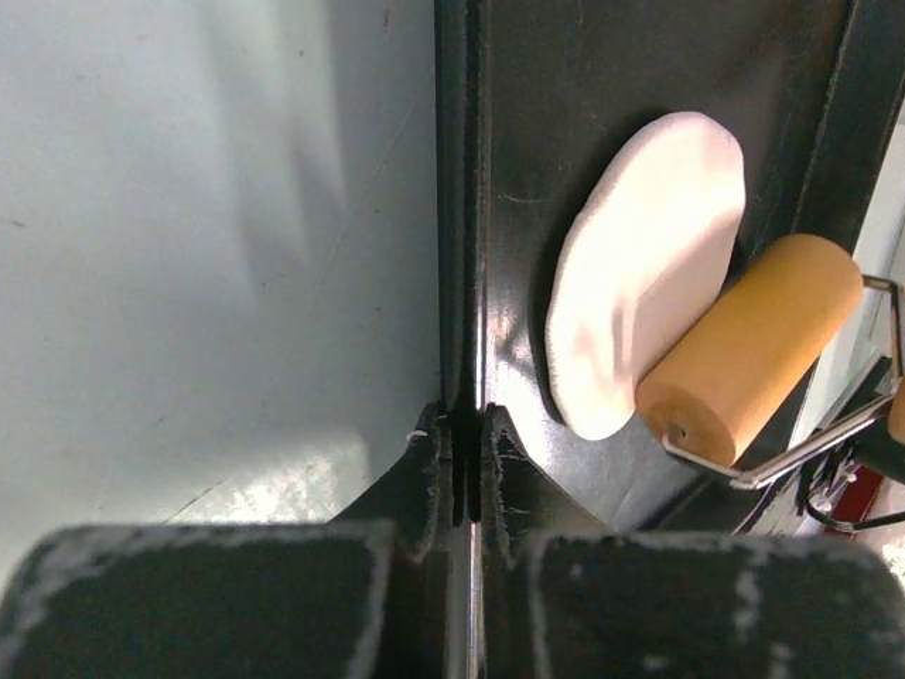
Question: Given the black tray seen at (x=563, y=71), is the wooden roller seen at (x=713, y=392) left or right of it in the image?
Answer: right

Question: In camera terms, the target is the white dough seen at (x=646, y=253): what left/right, up/down and forward/back move should the black tray seen at (x=563, y=71) make to get there? (in centimetres) Count right and down and forward as positive.
Answer: [3.1, 3.5, 4.4]

Question: Is the wooden roller wider than what fits between fingers that open to 9 cm? (Y/N)
Answer: N

Question: On the screen, to get to the wooden roller, which vertical direction does the white dough need to take?
Answer: down

